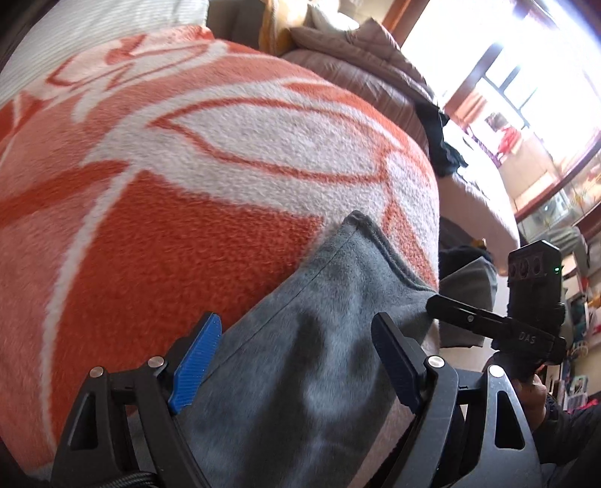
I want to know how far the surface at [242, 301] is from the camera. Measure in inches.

5.8 inches

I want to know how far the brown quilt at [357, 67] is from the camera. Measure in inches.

26.1 inches

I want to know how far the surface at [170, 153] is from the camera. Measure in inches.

6.9 inches

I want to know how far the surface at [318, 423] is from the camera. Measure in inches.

4.7 inches

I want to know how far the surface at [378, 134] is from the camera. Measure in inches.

12.3 inches

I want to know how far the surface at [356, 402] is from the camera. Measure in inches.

5.3 inches

